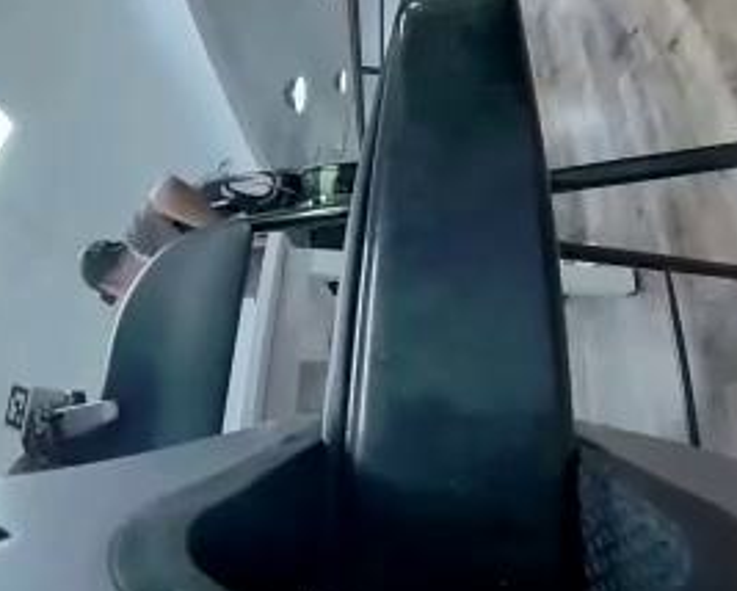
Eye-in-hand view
If I'm looking through this camera, how far away is point <680, 216> (centimeters)? No need to be exact. Answer in a sentence.
=> Relative to the camera, point <680, 216> sits at a depth of 61 cm.
How much distance separates the camera from point <619, 62> (centimeters)? No need to be exact. Answer in a sentence.
=> In this image, the depth of point <619, 62> is roughly 77 cm.
Guess how far point <136, 20> is from the lens. I need it in centimeters. No need to be exact. Answer in a sentence.
=> From the lens, point <136, 20> is about 249 cm away.
